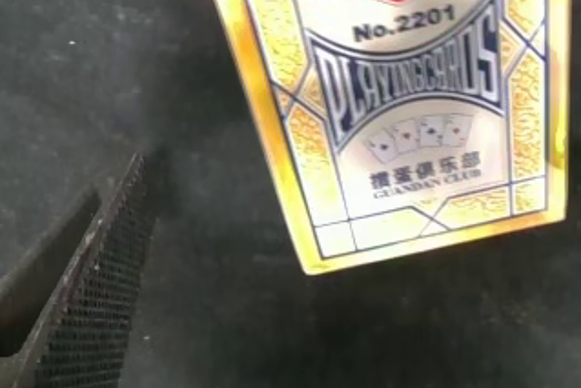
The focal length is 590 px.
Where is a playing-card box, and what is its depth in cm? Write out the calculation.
Location: (388, 42)
Edge pixels: (237, 67), (567, 67)
Span in the image = 567 - 237 = 330 px
True span ≈ 6.0 cm
Distance = focal length · true span / span in the image = 590 · 6.0 / 330 = 10.7 cm
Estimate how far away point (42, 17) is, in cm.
11.3
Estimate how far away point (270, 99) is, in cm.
10.6
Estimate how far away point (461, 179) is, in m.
0.12
